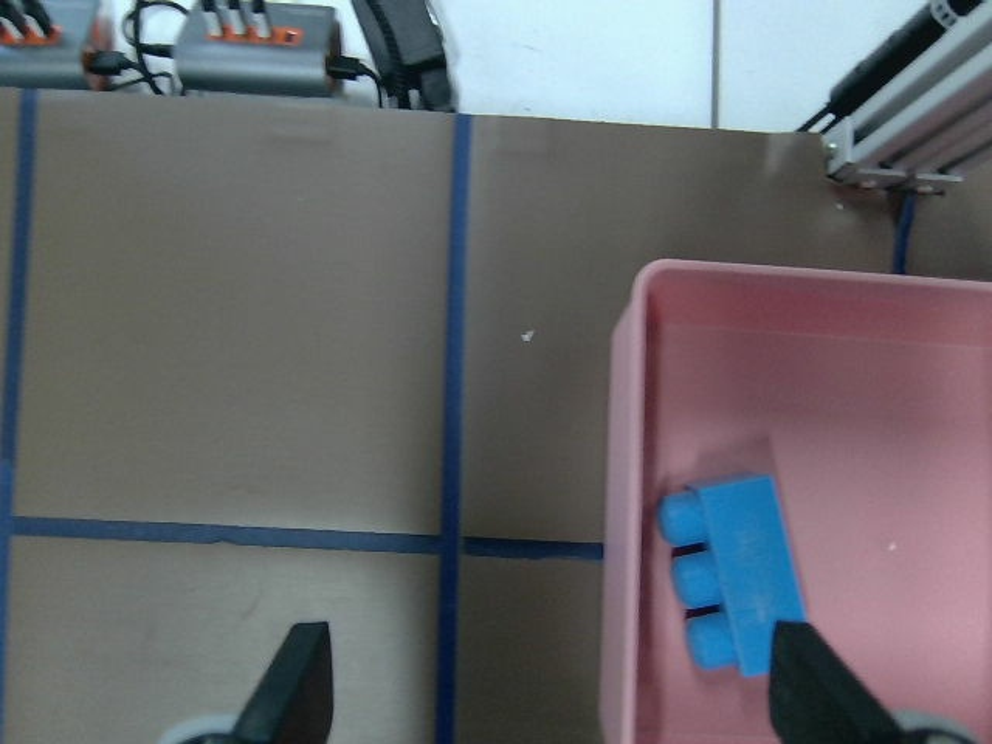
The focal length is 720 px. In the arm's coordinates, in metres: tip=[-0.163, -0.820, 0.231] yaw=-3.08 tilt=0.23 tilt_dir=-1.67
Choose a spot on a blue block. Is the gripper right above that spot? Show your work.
Blue block: pixel (741, 572)
Where the gripper would land: (512, 527)
Offset right in the image ≈ 0.112 m
Offset up in the image ≈ -0.021 m
Image right, in the arm's axes = (cos(yaw), sin(yaw)) = (cos(-3.08), sin(-3.08)) = (-0.998, -0.062)
Image up, in the arm's axes = (-sin(yaw), cos(yaw)) = (0.062, -0.998)
Move = offset right × image right + offset up × image up = 0.112 × (-0.998, -0.062) + (-0.021) × (0.062, -0.998) = (-0.113, 0.014) m
Goal = tip + move = (-0.163, -0.820) + (-0.113, 0.014) = (-0.276, -0.806) m
Distance to move = √((-0.113)² + 0.014²) = 0.114 m
Lined up (within 0.02 m)? 0.114 ≥ 0.02, so no
